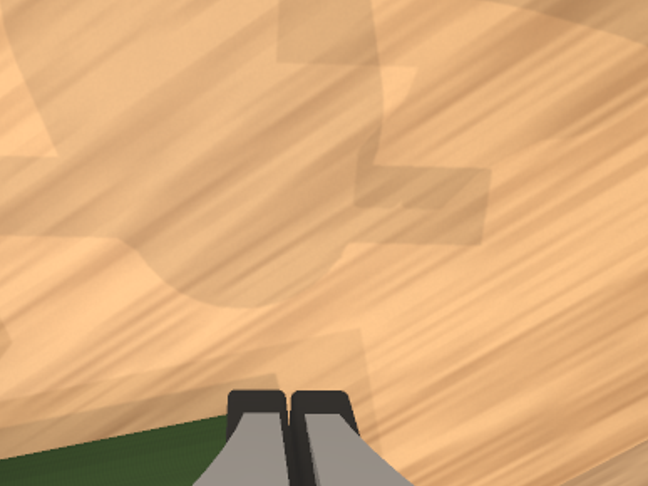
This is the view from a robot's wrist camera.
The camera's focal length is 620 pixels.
Estimate the camera's range to the spot at pixel (534, 284). (Unit: centimeters) Just the number. 16.8
What distance is the spot at pixel (516, 416) from the camera at in centimeters? Just the number. 18.0
Along the viewing direction, how far away is the spot at pixel (9, 351) in centimeters? Just the number. 15.5
